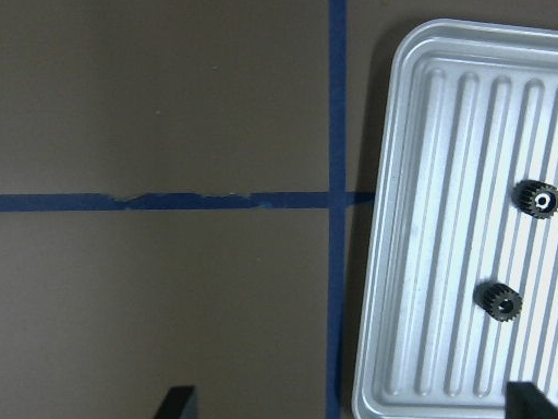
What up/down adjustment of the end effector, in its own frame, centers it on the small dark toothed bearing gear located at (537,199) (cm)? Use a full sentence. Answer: The gripper's vertical error to the small dark toothed bearing gear located at (537,199), expressed in its own frame, is 4.9 cm up.
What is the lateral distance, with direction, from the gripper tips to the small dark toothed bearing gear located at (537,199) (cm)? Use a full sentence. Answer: The left-right offset of the small dark toothed bearing gear located at (537,199) with respect to the end effector is 12.7 cm right.
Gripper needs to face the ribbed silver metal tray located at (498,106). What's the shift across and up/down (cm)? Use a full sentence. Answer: To aim the arm at the ribbed silver metal tray, jog it 10.1 cm right and 10.5 cm up.
